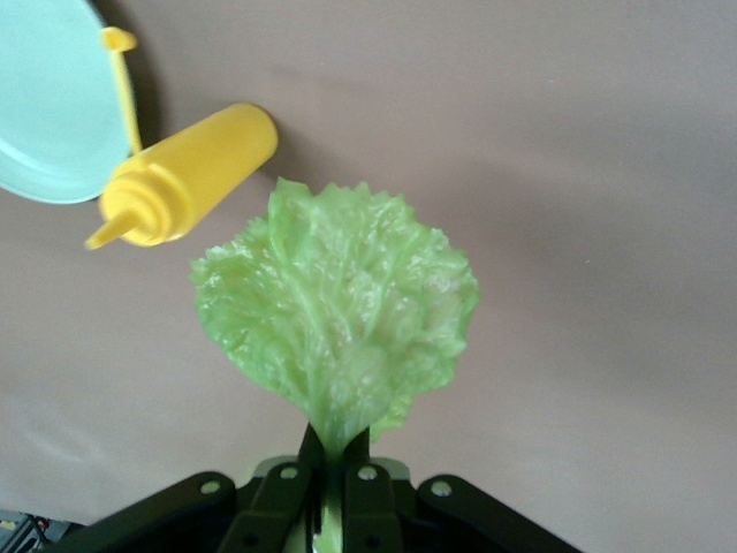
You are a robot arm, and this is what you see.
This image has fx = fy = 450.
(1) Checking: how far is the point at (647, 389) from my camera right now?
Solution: Looks like 420mm.
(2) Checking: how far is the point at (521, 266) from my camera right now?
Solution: Looks like 372mm.
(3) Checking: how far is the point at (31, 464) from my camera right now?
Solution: Looks like 696mm.
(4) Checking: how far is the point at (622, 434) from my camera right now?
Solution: Looks like 455mm.
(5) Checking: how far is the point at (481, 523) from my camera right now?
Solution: Looks like 97mm.
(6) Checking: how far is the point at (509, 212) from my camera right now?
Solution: Looks like 347mm.
